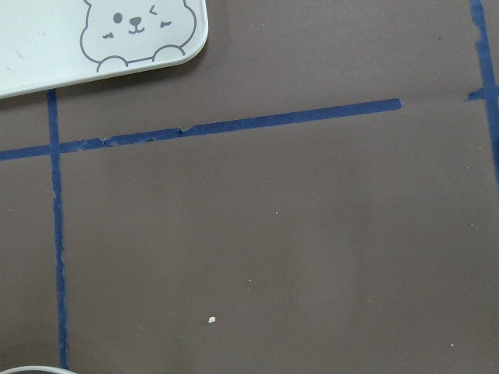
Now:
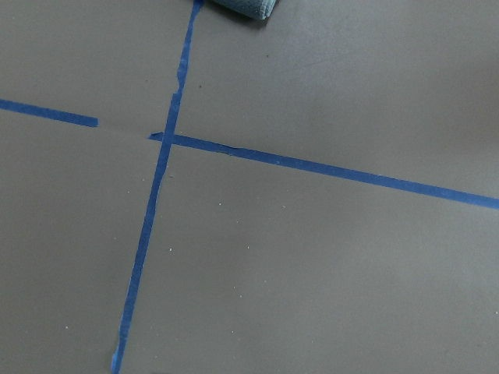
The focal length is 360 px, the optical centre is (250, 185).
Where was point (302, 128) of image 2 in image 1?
out of view
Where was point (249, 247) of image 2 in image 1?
out of view
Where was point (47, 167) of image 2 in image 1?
[361, 169]
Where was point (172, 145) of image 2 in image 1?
[498, 98]
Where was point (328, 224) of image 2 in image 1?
out of view
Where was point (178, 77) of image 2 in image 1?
[475, 22]
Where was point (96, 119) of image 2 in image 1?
[397, 100]
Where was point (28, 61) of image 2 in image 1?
[296, 64]
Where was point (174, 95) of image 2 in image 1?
[478, 43]
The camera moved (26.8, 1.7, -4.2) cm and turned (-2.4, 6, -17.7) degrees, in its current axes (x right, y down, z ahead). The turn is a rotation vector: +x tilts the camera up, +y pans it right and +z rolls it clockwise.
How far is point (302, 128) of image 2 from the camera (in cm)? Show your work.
In image 1: out of view, so can't triangulate
Depth by eye ≈ 36.0 cm
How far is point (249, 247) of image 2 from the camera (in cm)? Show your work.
In image 1: out of view, so can't triangulate
Depth by eye ≈ 35.5 cm
